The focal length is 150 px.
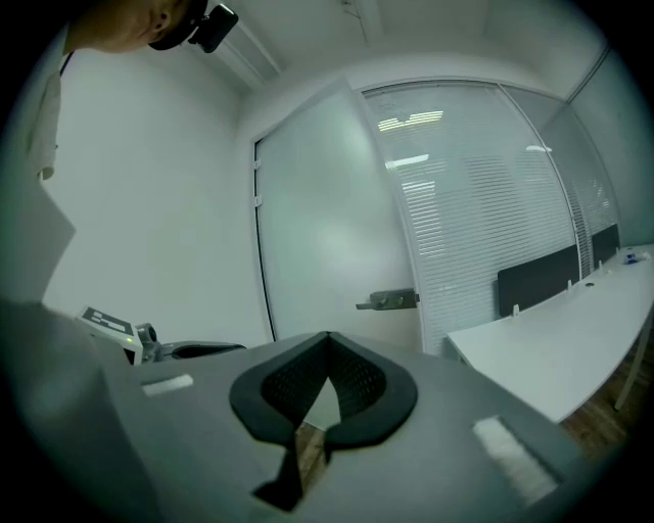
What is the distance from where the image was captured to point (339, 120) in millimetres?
816

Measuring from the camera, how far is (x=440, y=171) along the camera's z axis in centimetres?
61.1

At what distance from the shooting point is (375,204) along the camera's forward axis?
2.422 feet

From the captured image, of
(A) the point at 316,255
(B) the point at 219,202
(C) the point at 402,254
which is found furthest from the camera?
(B) the point at 219,202

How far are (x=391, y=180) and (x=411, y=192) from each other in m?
0.12

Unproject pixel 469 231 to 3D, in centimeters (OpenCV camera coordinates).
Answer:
(66.4, -12.8, 56.7)

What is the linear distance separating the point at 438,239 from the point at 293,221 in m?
0.78

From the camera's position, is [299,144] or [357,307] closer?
[357,307]

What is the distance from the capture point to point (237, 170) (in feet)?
3.50

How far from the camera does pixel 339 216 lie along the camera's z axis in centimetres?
79.7

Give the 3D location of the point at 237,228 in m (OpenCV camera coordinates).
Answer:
(-0.658, -0.221, 1.016)

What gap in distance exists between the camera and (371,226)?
742 mm

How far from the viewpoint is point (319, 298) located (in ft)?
2.69

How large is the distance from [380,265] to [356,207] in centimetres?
31.8

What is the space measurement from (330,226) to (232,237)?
75.0 centimetres

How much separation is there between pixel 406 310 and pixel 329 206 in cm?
66.2

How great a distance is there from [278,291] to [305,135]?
3.509ft

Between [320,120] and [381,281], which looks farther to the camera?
[320,120]

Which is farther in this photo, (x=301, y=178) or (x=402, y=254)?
(x=301, y=178)

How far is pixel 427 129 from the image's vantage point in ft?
2.04

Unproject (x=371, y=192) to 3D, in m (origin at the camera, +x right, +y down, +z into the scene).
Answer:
(0.224, -0.343, 0.746)

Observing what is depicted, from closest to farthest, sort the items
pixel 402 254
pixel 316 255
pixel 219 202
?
pixel 402 254, pixel 316 255, pixel 219 202

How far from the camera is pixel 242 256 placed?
985mm
